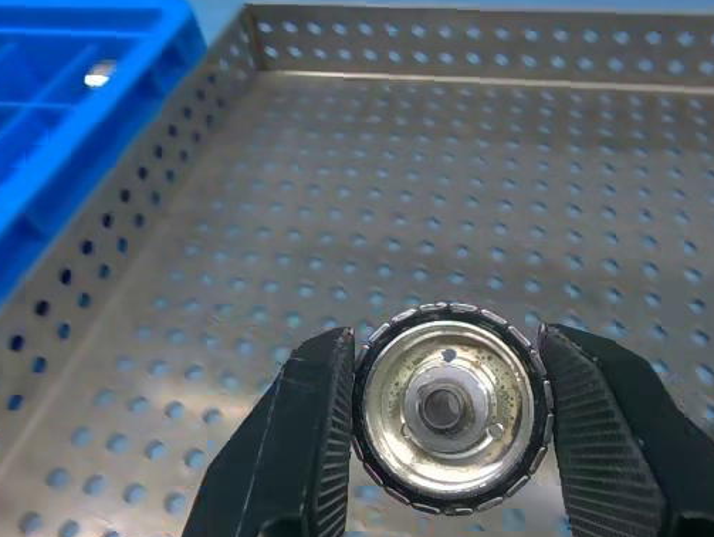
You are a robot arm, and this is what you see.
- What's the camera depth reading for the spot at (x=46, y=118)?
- About 27.5 centimetres
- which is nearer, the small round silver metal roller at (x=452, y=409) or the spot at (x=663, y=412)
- The spot at (x=663, y=412)
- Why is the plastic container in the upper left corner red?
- The plastic container in the upper left is actually blue, not red.
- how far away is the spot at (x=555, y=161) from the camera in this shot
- About 27.3 centimetres
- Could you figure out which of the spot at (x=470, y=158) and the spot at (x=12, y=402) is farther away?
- The spot at (x=470, y=158)
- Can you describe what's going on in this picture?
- Two black, ridged gripper fingers are on either side of a round metal part with a dark, notched rim and a hole in its center. Below it is a metal tray full of small holes, and a blue plastic container sits off to the left.
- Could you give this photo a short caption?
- A gripper holds a round metal part above a perforated metal tray.
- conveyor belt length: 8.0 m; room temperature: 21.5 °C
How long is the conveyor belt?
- The conveyor belt is 8.0 m long.
